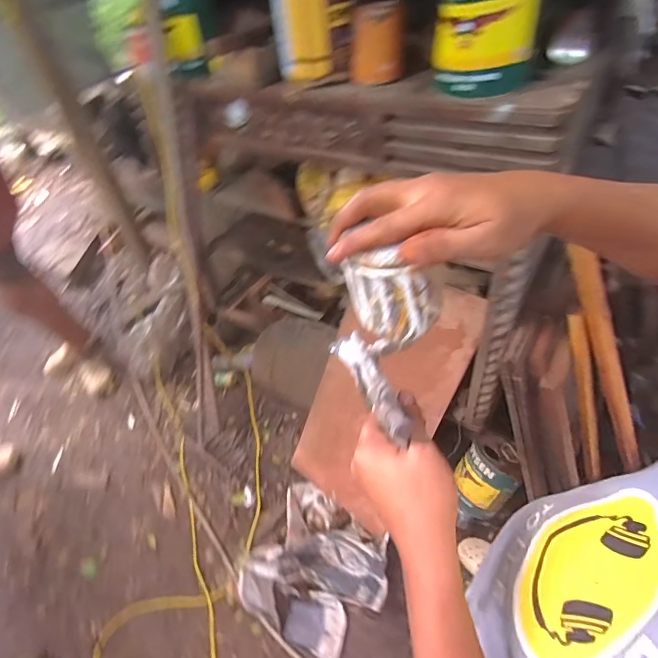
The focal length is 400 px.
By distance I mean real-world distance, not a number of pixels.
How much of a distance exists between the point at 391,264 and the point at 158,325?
1.63m

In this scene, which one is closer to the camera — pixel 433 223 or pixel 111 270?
pixel 433 223

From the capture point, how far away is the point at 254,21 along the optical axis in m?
1.17

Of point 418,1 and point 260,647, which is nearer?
point 418,1

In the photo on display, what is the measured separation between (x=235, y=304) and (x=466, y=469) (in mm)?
978

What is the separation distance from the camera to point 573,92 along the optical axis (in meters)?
0.63

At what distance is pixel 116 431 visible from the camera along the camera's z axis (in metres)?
1.61

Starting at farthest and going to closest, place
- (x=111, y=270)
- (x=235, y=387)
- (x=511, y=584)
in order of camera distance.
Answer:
1. (x=111, y=270)
2. (x=235, y=387)
3. (x=511, y=584)

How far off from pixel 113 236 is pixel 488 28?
2.01 metres

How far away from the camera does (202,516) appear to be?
4.518 ft

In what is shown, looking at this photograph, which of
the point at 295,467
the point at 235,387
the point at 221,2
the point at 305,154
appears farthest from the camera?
the point at 235,387

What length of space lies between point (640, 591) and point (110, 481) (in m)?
1.64

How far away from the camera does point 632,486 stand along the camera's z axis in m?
0.32

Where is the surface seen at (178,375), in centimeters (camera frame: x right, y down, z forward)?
(-68.1, 20.5, 179.3)

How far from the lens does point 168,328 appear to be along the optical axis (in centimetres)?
173.6

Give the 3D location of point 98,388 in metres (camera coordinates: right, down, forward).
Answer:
(-1.011, 0.256, 1.728)

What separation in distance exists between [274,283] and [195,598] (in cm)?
107.2

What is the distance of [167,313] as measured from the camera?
1735mm

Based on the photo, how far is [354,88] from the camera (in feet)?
2.53

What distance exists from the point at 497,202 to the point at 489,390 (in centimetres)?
91.1

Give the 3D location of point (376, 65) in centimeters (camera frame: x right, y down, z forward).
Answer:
(9.4, -53.6, 78.1)

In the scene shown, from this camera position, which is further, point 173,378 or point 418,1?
point 173,378

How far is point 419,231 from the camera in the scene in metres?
0.28
